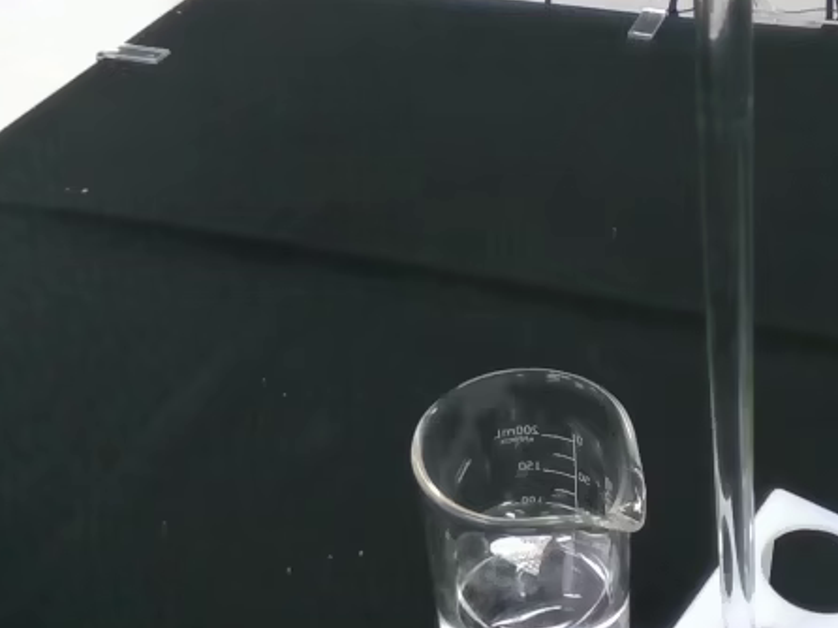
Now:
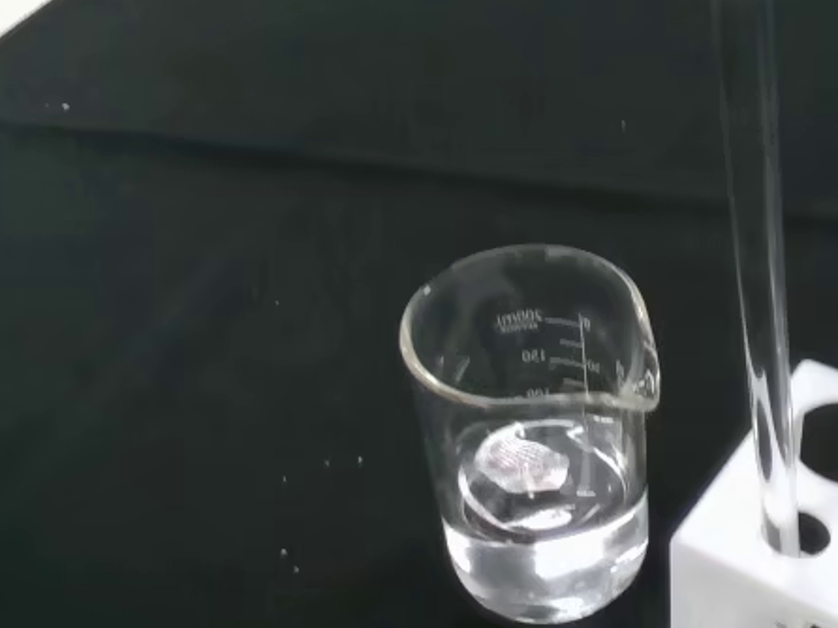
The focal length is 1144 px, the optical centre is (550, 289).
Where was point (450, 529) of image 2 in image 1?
[445, 626]
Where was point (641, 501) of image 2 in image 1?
[623, 606]
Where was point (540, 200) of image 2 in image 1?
[533, 302]
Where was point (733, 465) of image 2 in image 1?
[710, 587]
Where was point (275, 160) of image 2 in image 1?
[284, 252]
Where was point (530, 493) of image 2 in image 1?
[522, 597]
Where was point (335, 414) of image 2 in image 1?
[337, 507]
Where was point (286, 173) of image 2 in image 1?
[294, 266]
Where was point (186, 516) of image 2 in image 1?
[195, 602]
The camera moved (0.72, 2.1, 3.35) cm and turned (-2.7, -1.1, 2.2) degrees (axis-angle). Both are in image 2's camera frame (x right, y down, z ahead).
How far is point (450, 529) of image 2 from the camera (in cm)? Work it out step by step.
Match in image 1: (445, 626)
Lens distortion: small
With the camera's turn undone = (445, 626) rotated by (2.7, 1.1, -2.2) degrees = (480, 571)
Parallax in y = 571 - 529 = 42 px
Pixels from centre = 571 - 289 = 282 px
Depth = (focal length · move down - pixels from centre · move ahead) / parallax = (1144 · 2.1 - 282 · 3.35) / 42 = (2402.4 - 944.7) / 42 = 1457.7 / 42 = 34.7 cm
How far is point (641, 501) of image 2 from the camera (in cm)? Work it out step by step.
Match in image 1: (623, 606)
Lens distortion: small
With the camera's turn undone = (623, 606) rotated by (2.7, 1.1, -2.2) degrees = (655, 546)
Parallax in y = 546 - 501 = 45 px
Pixels from centre = 546 - 289 = 257 px
Depth = (focal length · move down - pixels from centre · move ahead) / parallax = (1144 · 2.1 - 257 · 3.35) / 45 = (2402.4 - 860.95) / 45 = 1541.45 / 45 = 34.3 cm
